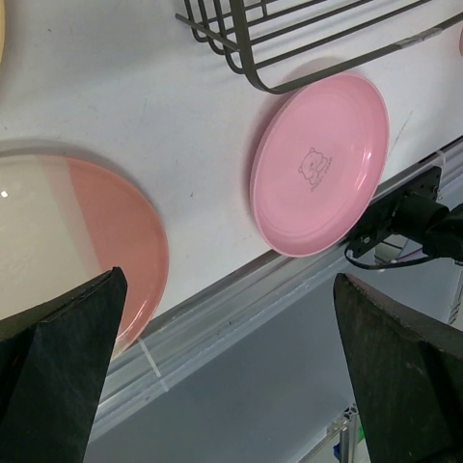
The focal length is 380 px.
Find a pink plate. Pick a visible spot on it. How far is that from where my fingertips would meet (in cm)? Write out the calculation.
Where the fingertips would meet: pixel (228, 279), depth ~ 14.9 cm
Pink plate: pixel (320, 156), depth ~ 41.7 cm
Ahead = object depth - fingertip depth = 41.7 - 14.9 = 26.8 cm
Right of the fingertips ~ 9.1 cm
Down from the fingertips ~ -10.3 cm
Straight-line distance = sqrt(ahead**2 + right**2 + down**2) = sqrt(26.8**2 + 9.1**2 + (-10.3)**2) = 30.1 cm
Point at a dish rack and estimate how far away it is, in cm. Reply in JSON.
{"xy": [224, 24], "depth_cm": 29.0}
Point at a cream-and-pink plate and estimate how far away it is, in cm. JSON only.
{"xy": [31, 226], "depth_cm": 26.4}
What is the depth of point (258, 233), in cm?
41.7
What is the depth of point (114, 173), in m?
0.290
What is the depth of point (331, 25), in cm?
35.6
